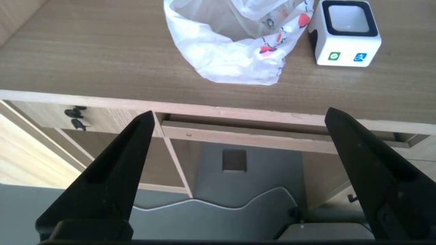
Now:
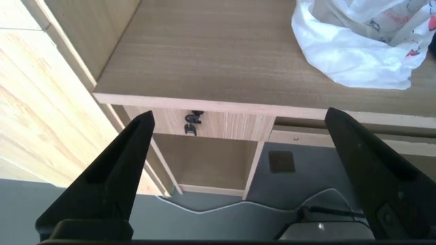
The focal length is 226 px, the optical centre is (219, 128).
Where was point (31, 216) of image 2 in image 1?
out of view
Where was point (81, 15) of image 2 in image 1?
out of view
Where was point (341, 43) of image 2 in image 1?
[201, 38]
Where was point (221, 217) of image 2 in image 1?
[167, 214]
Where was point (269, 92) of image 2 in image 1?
[136, 87]
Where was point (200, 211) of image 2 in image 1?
[147, 209]
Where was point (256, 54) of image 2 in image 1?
[140, 51]
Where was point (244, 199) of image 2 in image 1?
[191, 197]
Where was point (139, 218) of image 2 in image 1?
hidden
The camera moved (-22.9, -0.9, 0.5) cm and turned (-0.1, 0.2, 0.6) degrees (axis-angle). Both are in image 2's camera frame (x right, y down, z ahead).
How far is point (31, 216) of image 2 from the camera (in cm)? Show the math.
Same point in image 1: out of view, so can't triangulate
Depth ≈ 98.1 cm
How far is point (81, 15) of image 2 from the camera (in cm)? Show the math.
Same point in image 1: out of view, so can't triangulate
Depth ≈ 34.4 cm
